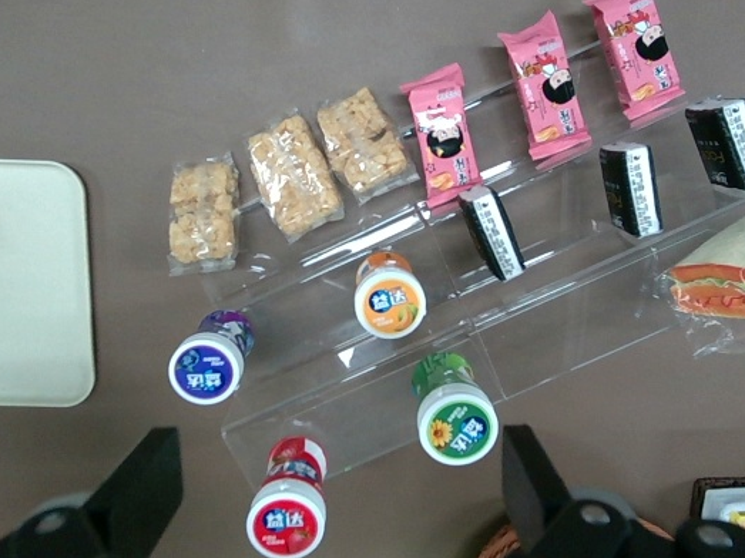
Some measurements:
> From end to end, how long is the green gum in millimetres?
It comes to about 89 millimetres.
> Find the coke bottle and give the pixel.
This photo doesn't show any coke bottle.
